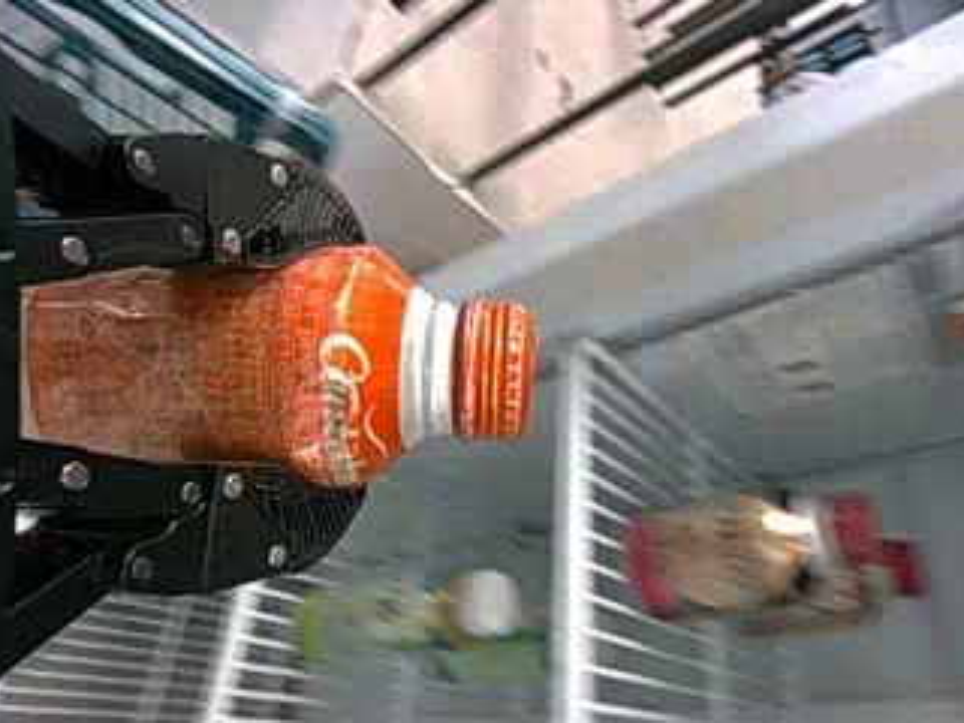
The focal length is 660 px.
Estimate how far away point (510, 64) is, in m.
1.752
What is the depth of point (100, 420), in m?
0.150
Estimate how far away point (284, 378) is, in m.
0.145
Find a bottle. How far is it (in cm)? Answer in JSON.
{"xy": [302, 366], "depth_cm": 14.5}
